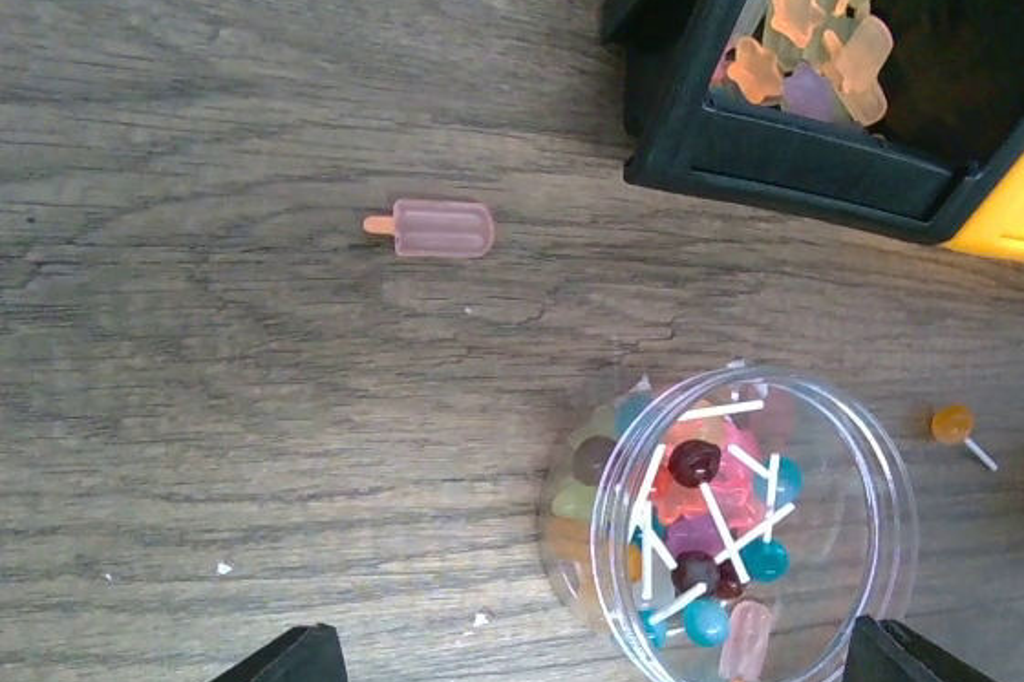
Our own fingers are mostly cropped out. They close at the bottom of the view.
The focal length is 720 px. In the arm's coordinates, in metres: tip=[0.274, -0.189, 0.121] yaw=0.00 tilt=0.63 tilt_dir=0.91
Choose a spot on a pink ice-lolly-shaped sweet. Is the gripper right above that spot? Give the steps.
Pink ice-lolly-shaped sweet: at (428, 229)
Going straight down, the gripper lands at: (429, 550)
Gap right in the picture ≈ -0.001 m
Gap up in the picture ≈ 0.089 m
Picture right, in the arm's axes = (cos(yaw), sin(yaw)) = (cos(0.00), sin(0.00)) = (1.000, 0.000)
Picture up, in the arm's axes = (-sin(yaw), cos(yaw)) = (0.000, 1.000)
Move = gap right * picture right + gap up * picture up = -0.001 * (1.000, 0.000) + 0.089 * (0.000, 1.000) = (-0.001, 0.089) m
Target = tip + move = (0.274, -0.189) + (-0.001, 0.089) = (0.273, -0.100) m
Length of the move = sqrt((-0.001)^2 + 0.089^2) = 0.089 m
Lined up (within 0.02 m)? 0.089 >= 0.02, so no
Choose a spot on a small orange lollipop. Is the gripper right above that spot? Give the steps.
Small orange lollipop: at (953, 425)
Going straight down, the gripper lands at: (429, 550)
Gap right in the picture ≈ 0.199 m
Gap up in the picture ≈ 0.035 m
Picture right, in the arm's axes = (cos(yaw), sin(yaw)) = (cos(0.00), sin(0.00)) = (1.000, 0.000)
Picture up, in the arm's axes = (-sin(yaw), cos(yaw)) = (0.000, 1.000)
Move = gap right * picture right + gap up * picture up = 0.199 * (1.000, 0.000) + 0.035 * (0.000, 1.000) = (0.199, 0.035) m
Target = tip + move = (0.274, -0.189) + (0.199, 0.035) = (0.473, -0.154) m
Length of the move = sqrt(0.199^2 + 0.035^2) = 0.202 m
Lined up (within 0.02 m)? 0.202 >= 0.02, so no
